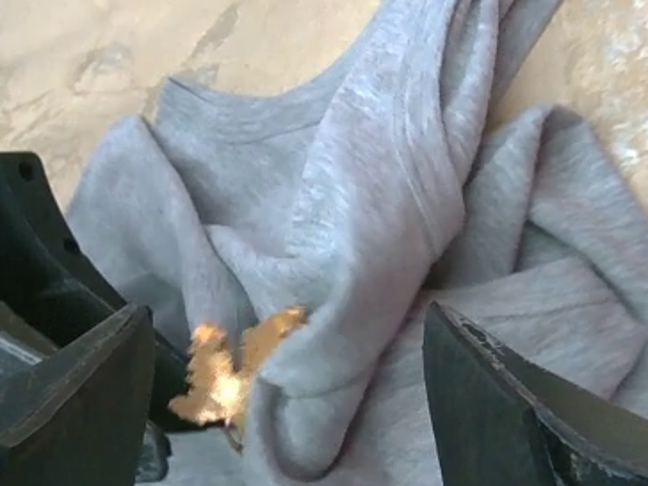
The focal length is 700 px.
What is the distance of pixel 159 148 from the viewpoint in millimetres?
306

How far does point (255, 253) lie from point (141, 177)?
94mm

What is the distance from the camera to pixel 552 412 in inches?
3.51

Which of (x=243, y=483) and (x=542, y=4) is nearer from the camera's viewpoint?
(x=542, y=4)

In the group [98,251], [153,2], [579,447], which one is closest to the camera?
[579,447]

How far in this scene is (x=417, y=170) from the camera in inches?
7.70

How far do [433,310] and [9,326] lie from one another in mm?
108

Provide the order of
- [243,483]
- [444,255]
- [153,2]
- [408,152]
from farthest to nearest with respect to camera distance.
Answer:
[153,2]
[243,483]
[444,255]
[408,152]

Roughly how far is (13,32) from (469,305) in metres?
0.361

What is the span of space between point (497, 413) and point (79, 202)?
0.288m

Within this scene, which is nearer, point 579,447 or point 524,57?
point 579,447

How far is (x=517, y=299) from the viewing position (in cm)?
19.6

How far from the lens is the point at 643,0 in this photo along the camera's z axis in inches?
8.30

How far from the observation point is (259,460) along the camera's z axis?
198 mm

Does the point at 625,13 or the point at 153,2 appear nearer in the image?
the point at 625,13

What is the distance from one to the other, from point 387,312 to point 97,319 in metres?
0.085

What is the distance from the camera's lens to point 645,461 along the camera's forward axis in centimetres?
7.0

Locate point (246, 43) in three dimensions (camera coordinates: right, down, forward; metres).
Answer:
(-0.034, -0.087, 0.305)

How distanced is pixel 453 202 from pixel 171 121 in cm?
16.4

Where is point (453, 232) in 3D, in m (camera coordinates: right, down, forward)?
(0.037, -0.003, 0.204)

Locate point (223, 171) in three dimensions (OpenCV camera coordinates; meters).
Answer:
(-0.043, -0.030, 0.295)

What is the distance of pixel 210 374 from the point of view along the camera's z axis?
0.203m

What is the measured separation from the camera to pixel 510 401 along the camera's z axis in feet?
0.305
